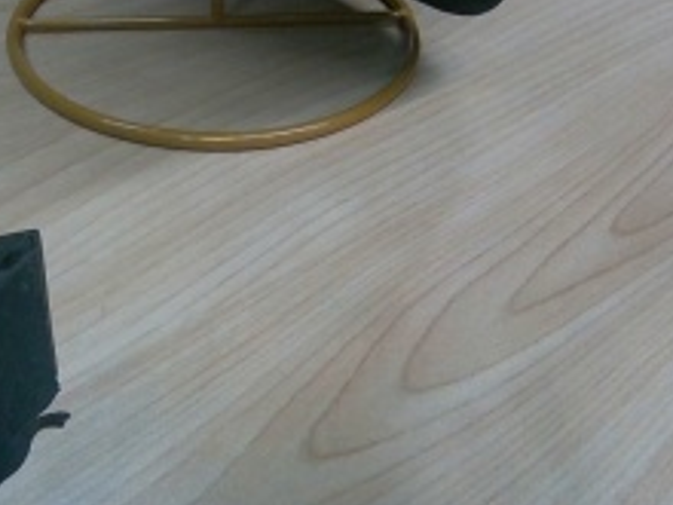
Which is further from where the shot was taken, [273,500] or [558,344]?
[558,344]

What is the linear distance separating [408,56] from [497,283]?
0.110m

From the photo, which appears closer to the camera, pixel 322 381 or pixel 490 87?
pixel 322 381

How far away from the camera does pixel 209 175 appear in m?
0.199

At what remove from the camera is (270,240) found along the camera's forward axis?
18.3 centimetres

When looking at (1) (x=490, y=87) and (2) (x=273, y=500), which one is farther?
(1) (x=490, y=87)

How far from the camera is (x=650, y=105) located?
0.822 feet

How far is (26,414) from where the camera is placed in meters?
0.083

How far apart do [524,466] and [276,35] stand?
0.186 meters

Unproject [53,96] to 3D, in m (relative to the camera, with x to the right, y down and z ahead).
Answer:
(-0.093, -0.051, 0.212)

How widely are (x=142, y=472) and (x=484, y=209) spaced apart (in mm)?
122

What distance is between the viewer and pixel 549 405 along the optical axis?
0.511 ft

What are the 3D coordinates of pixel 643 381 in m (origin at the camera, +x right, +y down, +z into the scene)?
(0.074, 0.031, 0.164)

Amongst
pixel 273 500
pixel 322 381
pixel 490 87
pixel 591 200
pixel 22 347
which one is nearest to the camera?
pixel 22 347

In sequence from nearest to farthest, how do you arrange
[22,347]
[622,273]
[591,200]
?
[22,347] → [622,273] → [591,200]

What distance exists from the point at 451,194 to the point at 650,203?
0.063m

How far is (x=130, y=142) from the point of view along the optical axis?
20.7cm

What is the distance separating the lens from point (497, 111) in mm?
238

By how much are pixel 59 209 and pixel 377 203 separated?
9.2 centimetres

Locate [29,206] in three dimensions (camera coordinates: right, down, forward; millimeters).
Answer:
(-87, -13, 183)

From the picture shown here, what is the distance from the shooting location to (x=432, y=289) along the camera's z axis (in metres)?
0.177

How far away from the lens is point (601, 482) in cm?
14.4

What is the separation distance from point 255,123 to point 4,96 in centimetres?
8.6
